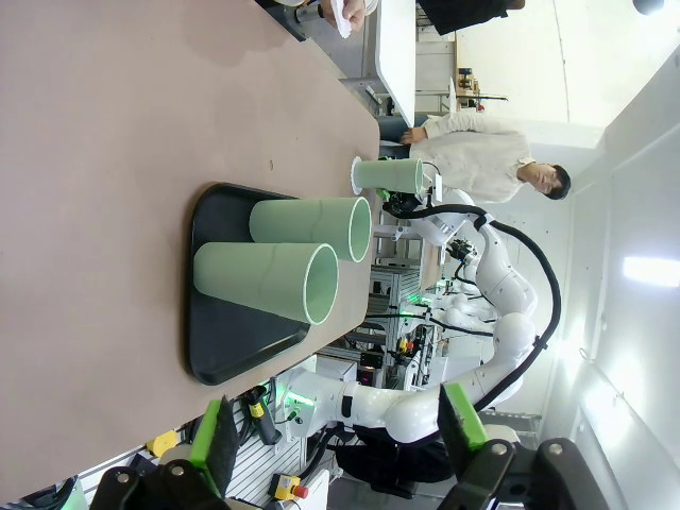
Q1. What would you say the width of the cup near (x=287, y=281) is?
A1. 2.8 inches

